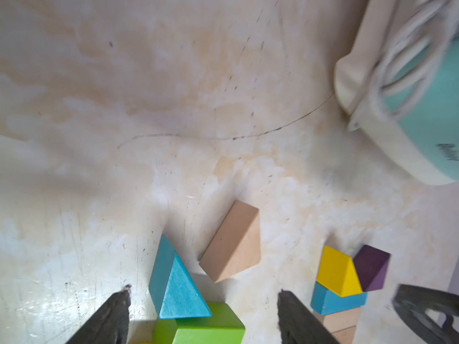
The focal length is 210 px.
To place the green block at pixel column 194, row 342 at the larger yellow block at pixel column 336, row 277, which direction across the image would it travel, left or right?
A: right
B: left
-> A
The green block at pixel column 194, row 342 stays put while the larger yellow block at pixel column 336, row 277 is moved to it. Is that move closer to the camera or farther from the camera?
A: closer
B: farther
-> A
